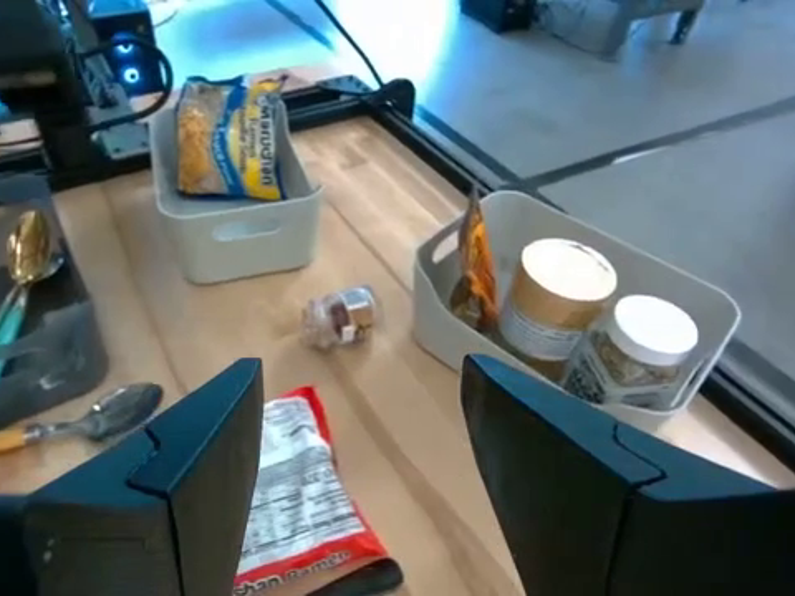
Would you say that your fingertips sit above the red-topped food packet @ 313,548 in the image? Yes.
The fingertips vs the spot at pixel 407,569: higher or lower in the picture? In the picture, the fingertips appear higher than the spot at pixel 407,569.
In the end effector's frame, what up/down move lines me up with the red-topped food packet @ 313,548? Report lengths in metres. It's 0.182 m down.
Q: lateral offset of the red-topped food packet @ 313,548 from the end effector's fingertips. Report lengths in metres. Roughly 0.016 m to the left.
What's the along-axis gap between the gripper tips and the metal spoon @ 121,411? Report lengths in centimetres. About 22.5 cm, forward only.
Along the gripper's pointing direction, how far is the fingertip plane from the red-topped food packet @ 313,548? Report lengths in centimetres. 13.5 cm or so.
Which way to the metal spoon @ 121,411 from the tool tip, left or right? I'm going with left.
